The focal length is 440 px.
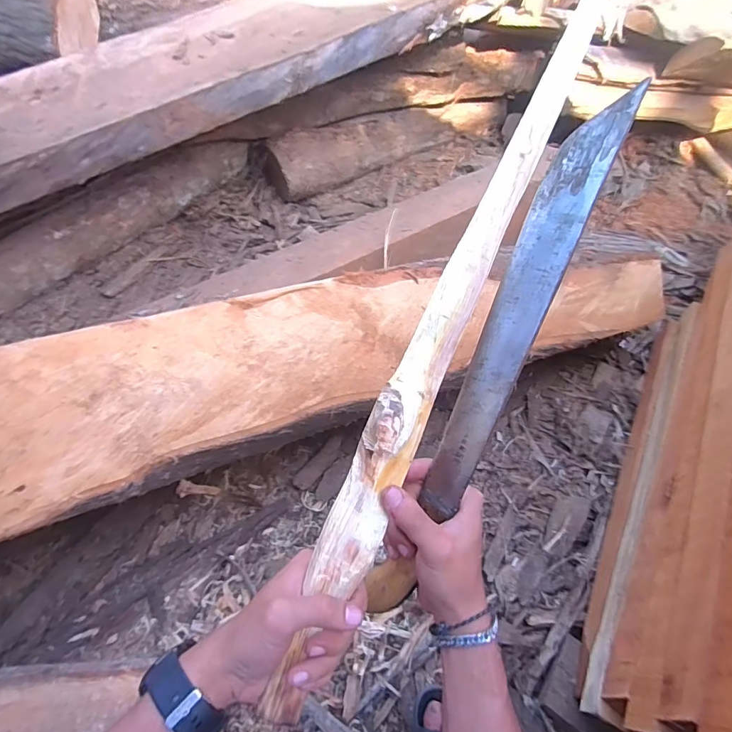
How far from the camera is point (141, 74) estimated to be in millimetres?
1030

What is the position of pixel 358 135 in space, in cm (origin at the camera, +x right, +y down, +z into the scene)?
(-2.6, -80.7, 154.9)

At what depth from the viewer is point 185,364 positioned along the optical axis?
73.8 centimetres

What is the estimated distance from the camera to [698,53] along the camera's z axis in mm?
1402

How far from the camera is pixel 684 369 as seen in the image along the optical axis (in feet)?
3.193

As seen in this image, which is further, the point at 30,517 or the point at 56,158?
the point at 56,158

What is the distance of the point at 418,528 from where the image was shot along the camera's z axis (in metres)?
0.308

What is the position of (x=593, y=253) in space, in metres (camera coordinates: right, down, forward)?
(0.558, -0.276, 1.086)

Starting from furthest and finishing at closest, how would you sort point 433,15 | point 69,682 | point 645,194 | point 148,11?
point 645,194, point 148,11, point 433,15, point 69,682

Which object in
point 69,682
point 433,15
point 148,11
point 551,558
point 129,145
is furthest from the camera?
point 148,11

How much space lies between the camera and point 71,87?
1001mm

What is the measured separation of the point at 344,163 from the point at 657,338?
1122 mm

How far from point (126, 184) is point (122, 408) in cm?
89.0

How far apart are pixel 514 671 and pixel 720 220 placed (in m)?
1.934

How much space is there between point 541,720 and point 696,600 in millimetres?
356

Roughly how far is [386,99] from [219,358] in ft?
4.155

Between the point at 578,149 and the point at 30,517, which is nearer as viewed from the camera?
the point at 578,149

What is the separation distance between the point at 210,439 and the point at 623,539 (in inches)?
29.91

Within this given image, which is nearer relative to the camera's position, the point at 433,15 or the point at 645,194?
the point at 433,15

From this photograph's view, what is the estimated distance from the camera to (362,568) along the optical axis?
31.7 cm

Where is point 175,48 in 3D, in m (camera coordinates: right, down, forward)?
(-0.469, -0.782, 1.090)

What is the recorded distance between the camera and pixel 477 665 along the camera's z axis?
31.3 cm

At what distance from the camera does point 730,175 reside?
182.5cm
